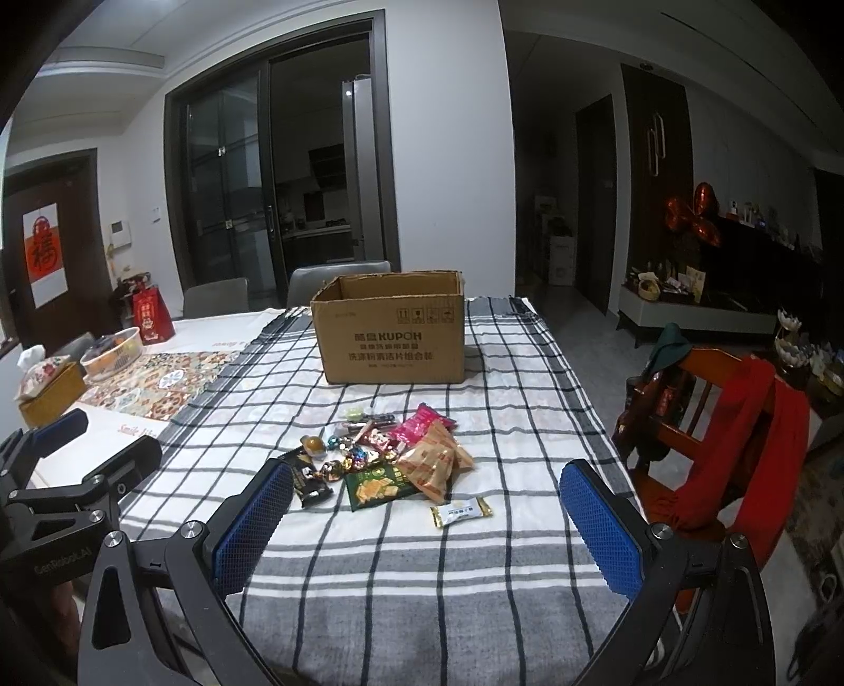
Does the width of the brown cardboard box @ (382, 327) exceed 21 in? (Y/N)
N.
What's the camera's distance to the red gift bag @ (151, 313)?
Approx. 30.8 in.
